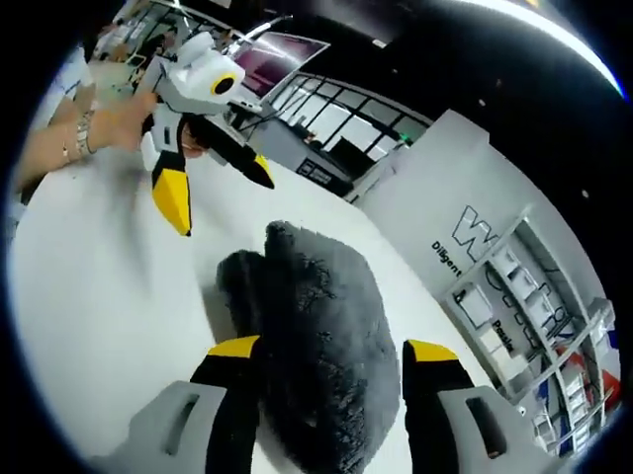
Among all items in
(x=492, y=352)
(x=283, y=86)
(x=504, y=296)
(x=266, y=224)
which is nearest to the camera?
(x=266, y=224)

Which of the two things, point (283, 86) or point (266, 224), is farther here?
point (283, 86)

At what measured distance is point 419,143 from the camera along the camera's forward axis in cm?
241.4

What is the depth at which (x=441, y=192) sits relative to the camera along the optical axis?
7.608 feet

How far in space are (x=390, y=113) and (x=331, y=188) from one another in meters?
2.345

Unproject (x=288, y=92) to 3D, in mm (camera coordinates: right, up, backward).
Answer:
(-1231, 4766, -5081)

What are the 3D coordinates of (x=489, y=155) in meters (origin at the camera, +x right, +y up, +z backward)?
(2.111, 1.195, -1.943)

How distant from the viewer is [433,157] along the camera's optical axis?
2.337 metres

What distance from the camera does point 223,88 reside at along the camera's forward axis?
15.4 centimetres

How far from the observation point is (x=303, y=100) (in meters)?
4.763

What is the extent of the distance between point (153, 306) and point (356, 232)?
0.661 metres

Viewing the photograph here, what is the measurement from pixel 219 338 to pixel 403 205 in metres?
2.706

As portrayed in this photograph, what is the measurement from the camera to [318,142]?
8.160 ft

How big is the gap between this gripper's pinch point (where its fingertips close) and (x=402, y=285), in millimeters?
562

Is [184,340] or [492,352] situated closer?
[184,340]

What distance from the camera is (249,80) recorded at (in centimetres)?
39.4

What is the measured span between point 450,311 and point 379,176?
184.6cm

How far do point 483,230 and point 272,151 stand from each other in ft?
8.996

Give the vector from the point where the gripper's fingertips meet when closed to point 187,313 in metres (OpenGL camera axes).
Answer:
(-0.130, -0.001, -0.012)

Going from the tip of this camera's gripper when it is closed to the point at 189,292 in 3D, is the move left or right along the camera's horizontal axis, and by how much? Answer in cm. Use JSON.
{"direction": "left", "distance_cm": 13.6}

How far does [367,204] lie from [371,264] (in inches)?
90.70

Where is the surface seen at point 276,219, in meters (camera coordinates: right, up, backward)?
(-0.095, 0.049, -0.376)

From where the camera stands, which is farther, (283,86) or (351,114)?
(283,86)

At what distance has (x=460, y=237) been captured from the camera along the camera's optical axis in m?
2.198

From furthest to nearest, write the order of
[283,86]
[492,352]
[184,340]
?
[283,86], [492,352], [184,340]

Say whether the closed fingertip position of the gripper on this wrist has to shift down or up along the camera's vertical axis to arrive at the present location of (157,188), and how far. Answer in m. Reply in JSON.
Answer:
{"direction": "up", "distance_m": 0.098}

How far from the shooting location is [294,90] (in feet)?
16.301
